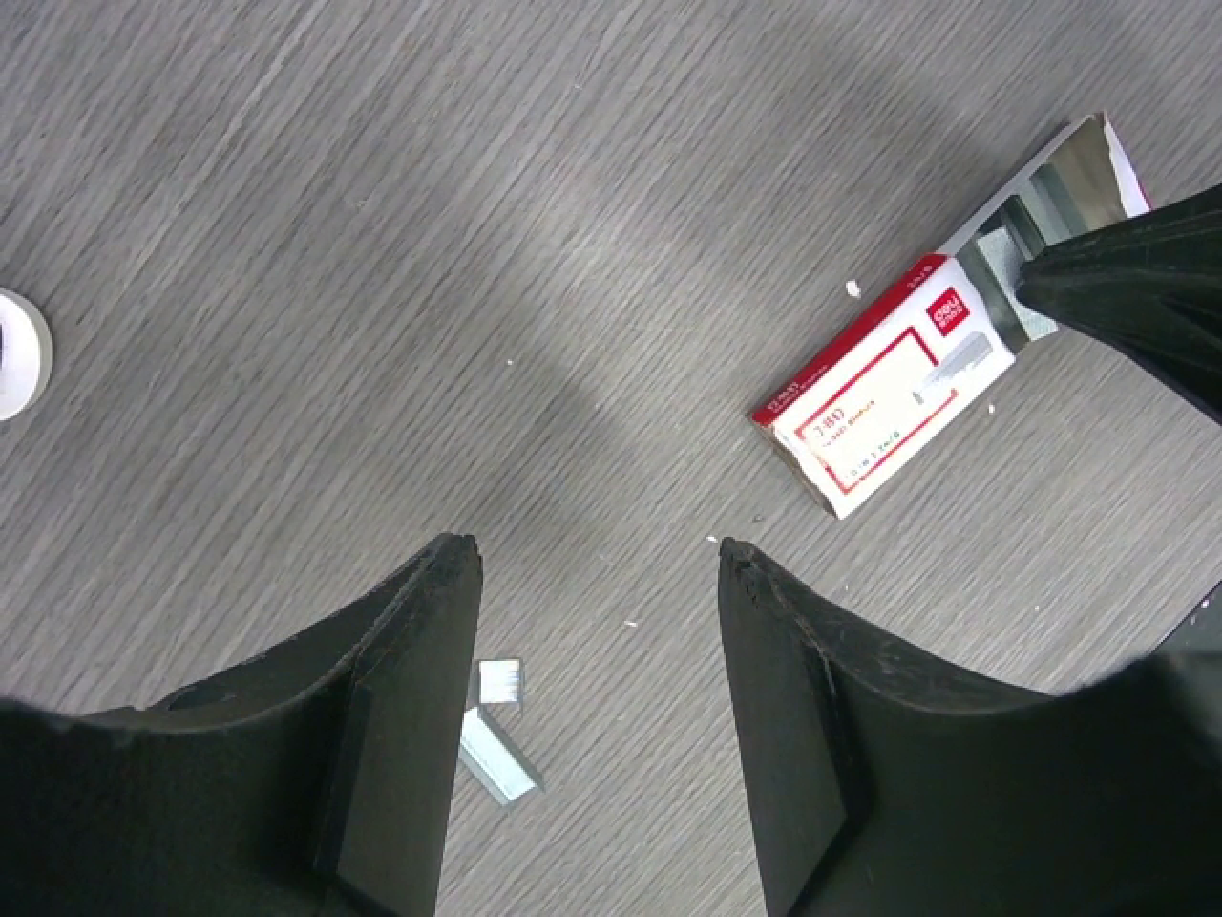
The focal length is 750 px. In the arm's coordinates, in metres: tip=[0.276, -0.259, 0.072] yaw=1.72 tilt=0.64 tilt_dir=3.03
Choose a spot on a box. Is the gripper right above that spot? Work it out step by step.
Box: pixel (948, 329)
Spot straight below the gripper: (557, 477)
Gap right in the image ≈ 0.105 m
Gap up in the image ≈ 0.040 m
Image right, in the arm's axes = (cos(yaw), sin(yaw)) = (cos(1.72), sin(1.72)) = (-0.149, 0.989)
Image up, in the arm's axes = (-sin(yaw), cos(yaw)) = (-0.989, -0.149)
Move = gap right * image right + gap up * image up = 0.105 * (-0.149, 0.989) + 0.040 * (-0.989, -0.149) = (-0.055, 0.098) m
Goal = tip + move = (0.276, -0.259) + (-0.055, 0.098) = (0.221, -0.161) m
Distance to move = sqrt((-0.055)^2 + 0.098^2) = 0.112 m
Lined up (within 0.02 m)? 0.112 >= 0.02, so no
